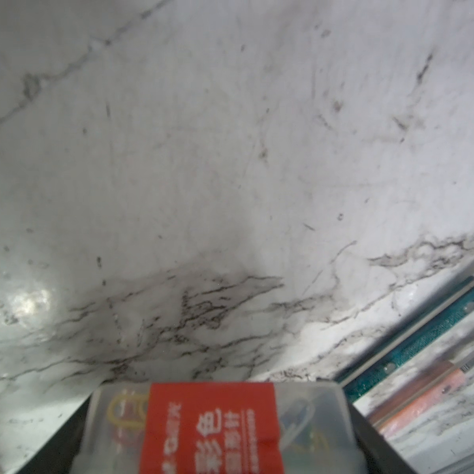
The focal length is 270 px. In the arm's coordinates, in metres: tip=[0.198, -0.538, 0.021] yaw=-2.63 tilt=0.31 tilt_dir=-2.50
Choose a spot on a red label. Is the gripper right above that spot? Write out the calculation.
Red label: at (188, 438)
Spot straight below the gripper: (204, 371)
Gap right in the image ~ -0.015 m
Gap up in the image ~ 0.024 m, after correcting for the viewing angle (in raw pixels, the point is below the landing spot)
Image right, in the arm's axes = (cos(yaw), sin(yaw)) = (cos(-2.63), sin(-2.63)) = (-0.872, -0.490)
Image up, in the arm's axes = (-sin(yaw), cos(yaw)) = (0.490, -0.872)
Move = gap right * image right + gap up * image up = -0.015 * (-0.872, -0.490) + 0.024 * (0.490, -0.872) = (0.025, -0.014) m
Target = tip + move = (0.198, -0.538) + (0.025, -0.014) = (0.223, -0.552) m
Distance to move = sqrt(0.025**2 + (-0.014)**2) = 0.029 m
Lined up (within 0.02 m)? 0.029 >= 0.02, so no
